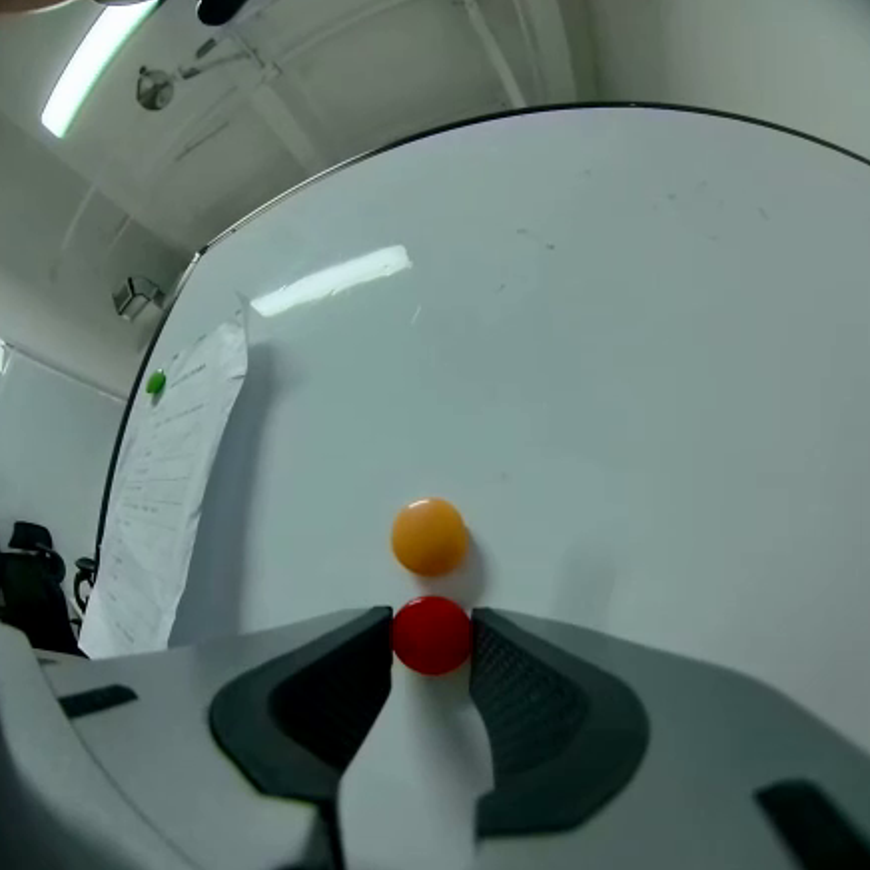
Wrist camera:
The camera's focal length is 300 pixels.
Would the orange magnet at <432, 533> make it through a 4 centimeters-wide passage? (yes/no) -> Yes
